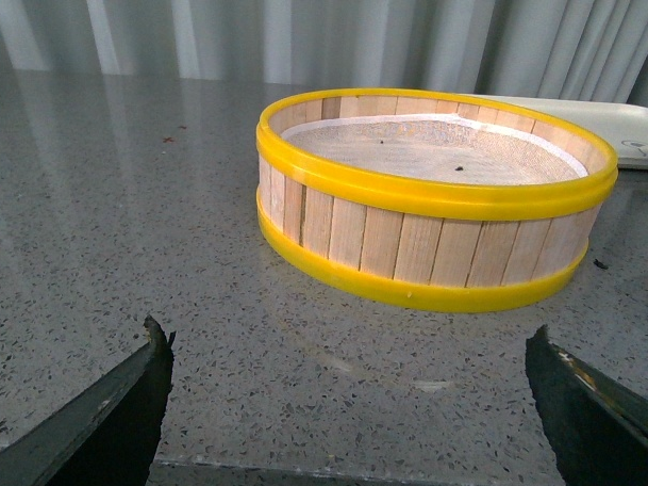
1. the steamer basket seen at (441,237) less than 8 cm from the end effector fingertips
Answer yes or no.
no
